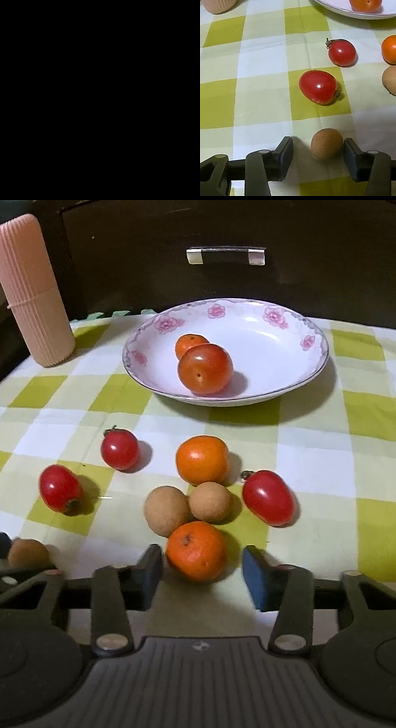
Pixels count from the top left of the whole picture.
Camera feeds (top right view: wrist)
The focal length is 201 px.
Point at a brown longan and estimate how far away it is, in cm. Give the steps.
Pixel: (326, 144)
Endpoints: (326, 128), (326, 159)
Size in pixels = 159 − 128 = 31 px
True size ≈ 2.6 cm
Depth = focal length × true size ÷ size in pixels = 201 × 2.6 ÷ 31 = 16.9 cm
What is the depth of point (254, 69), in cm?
21.0
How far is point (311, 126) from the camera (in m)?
0.18
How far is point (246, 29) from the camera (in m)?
0.24
